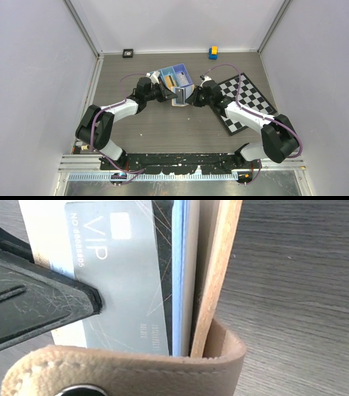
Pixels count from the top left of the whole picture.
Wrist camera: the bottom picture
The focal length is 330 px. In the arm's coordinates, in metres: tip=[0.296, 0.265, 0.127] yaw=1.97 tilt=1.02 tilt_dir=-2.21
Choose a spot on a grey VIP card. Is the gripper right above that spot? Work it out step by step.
Grey VIP card: at (126, 269)
Going straight down, the gripper lands at: (285, 355)
Error right in the image ~ -0.018 m
Error up in the image ~ 0.047 m
Image right, in the arm's axes = (cos(yaw), sin(yaw)) = (cos(1.97), sin(1.97)) = (-0.389, 0.921)
Image up, in the arm's axes = (-sin(yaw), cos(yaw)) = (-0.921, -0.389)
Move = error right * image right + error up * image up = -0.018 * (-0.389, 0.921) + 0.047 * (-0.921, -0.389) = (-0.036, -0.035) m
Target = tip + move = (0.296, 0.265) + (-0.036, -0.035) = (0.260, 0.230) m
Length of the move = sqrt((-0.036)**2 + (-0.035)**2) = 0.050 m
Lined up (within 0.02 m)? 0.050 >= 0.02, so no
